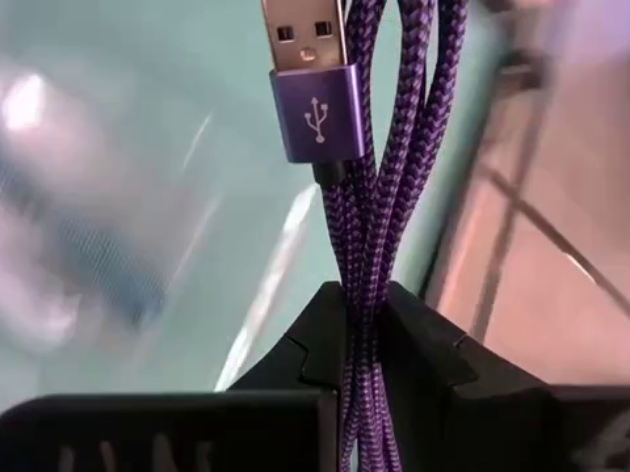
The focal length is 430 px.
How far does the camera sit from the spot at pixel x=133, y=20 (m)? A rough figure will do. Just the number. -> 0.28
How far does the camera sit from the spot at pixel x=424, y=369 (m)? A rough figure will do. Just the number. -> 0.06
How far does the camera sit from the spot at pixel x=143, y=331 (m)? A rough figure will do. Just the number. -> 0.27
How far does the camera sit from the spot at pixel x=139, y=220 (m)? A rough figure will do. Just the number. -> 0.28
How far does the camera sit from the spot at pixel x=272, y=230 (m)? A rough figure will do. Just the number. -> 0.32
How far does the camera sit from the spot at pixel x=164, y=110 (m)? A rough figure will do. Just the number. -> 0.29
